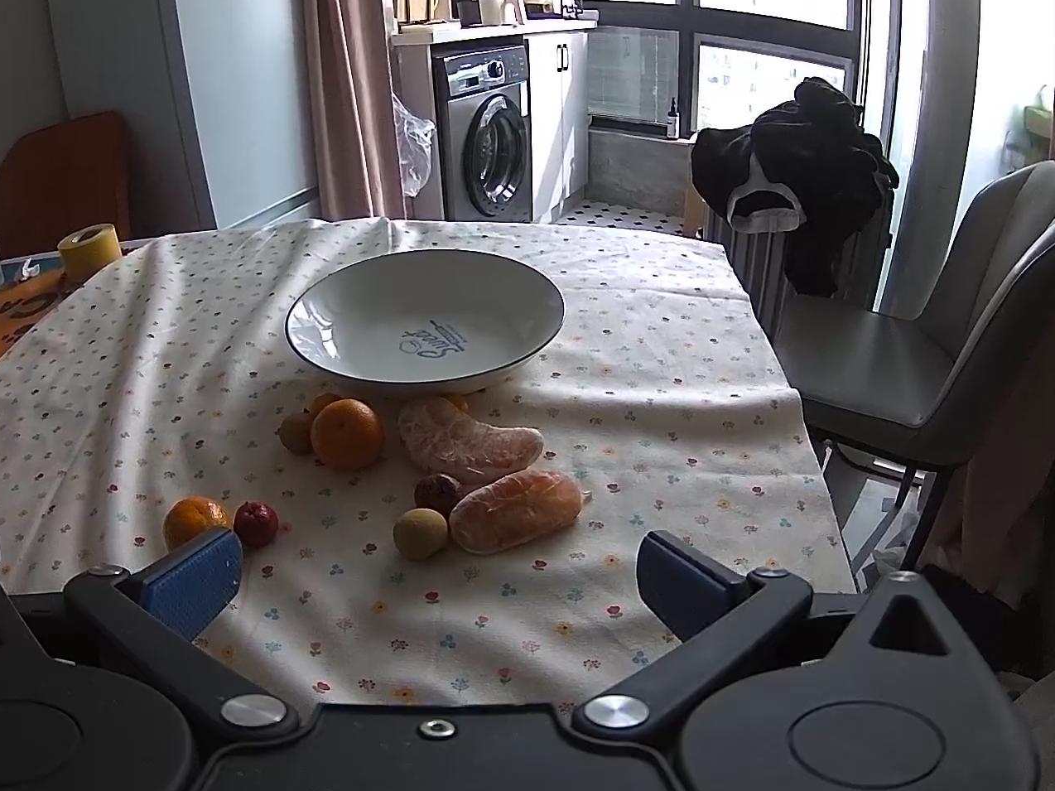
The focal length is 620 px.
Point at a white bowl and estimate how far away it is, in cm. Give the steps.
Position in the image: (416, 322)
Edge pixels: (285, 329), (563, 314)
Size in the image = √((563 - 285)² + (329 - 314)²) = 278 px
Physical size ≈ 20.6 cm
Distance from the camera = focal length × physical size / size in the image = 620 × 20.6 / 278 = 45.9 cm
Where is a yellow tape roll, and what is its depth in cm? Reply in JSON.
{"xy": [85, 251], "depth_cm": 66.4}
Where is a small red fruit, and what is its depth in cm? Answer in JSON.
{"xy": [255, 528], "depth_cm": 32.1}
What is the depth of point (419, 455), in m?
0.357
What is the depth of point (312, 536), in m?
0.332
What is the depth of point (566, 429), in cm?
39.0
